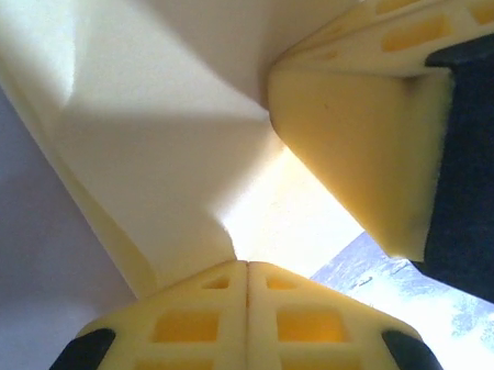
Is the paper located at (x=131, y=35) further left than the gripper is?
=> Yes
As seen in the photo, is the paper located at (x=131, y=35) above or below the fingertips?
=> Above
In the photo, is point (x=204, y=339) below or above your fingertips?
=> Below
